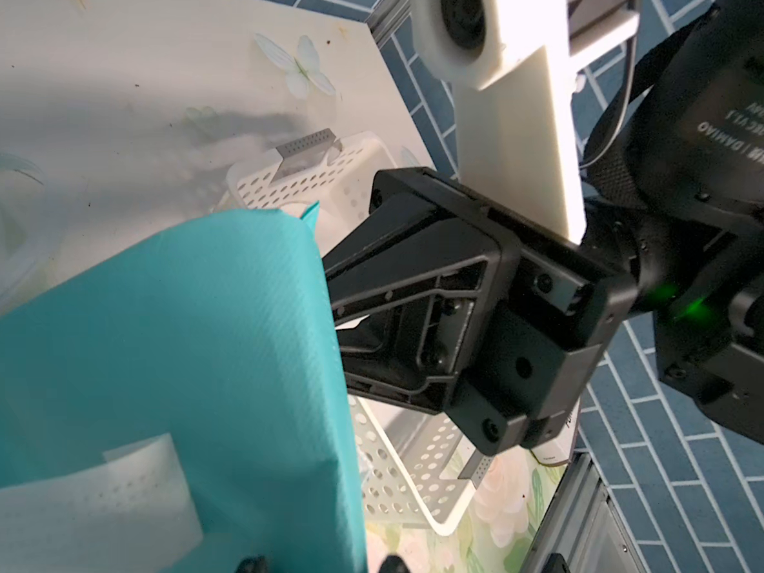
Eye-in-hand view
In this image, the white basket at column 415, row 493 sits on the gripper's right.
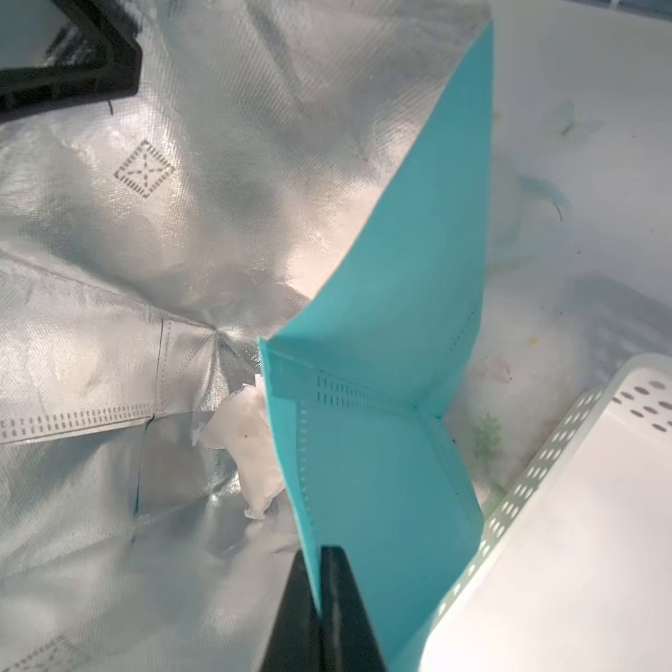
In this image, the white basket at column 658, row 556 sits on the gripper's right.
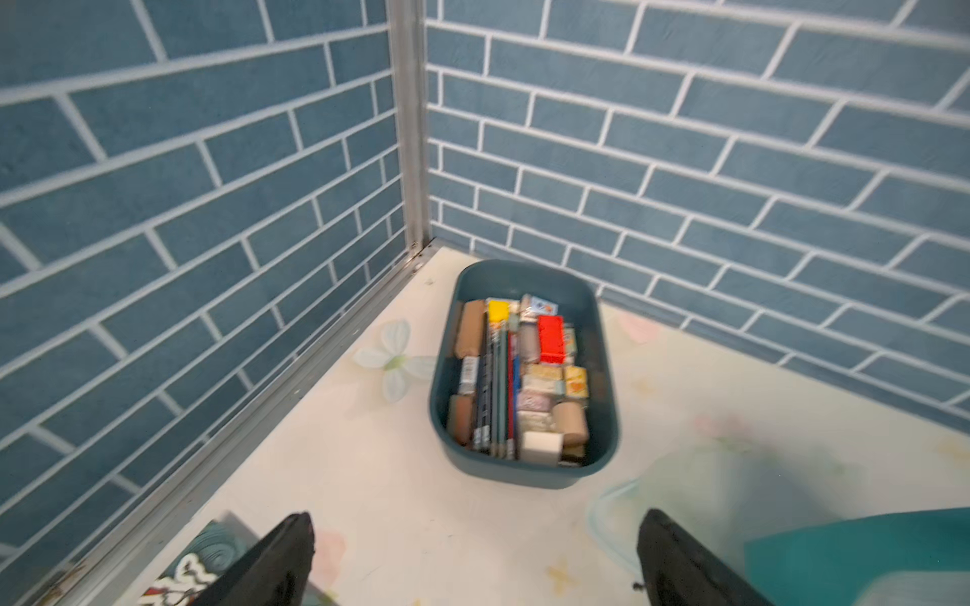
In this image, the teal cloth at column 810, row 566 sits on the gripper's right.
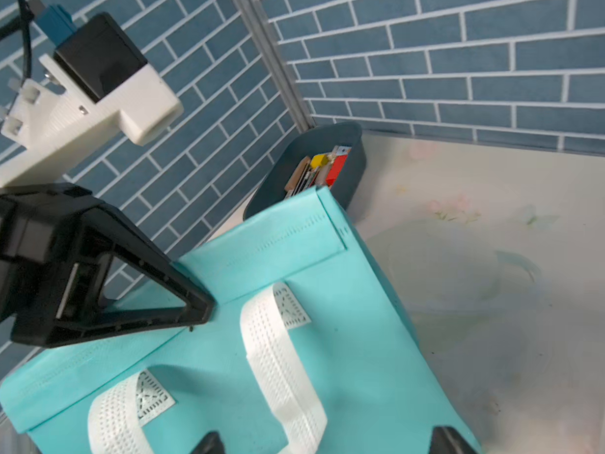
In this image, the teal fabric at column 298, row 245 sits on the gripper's left.
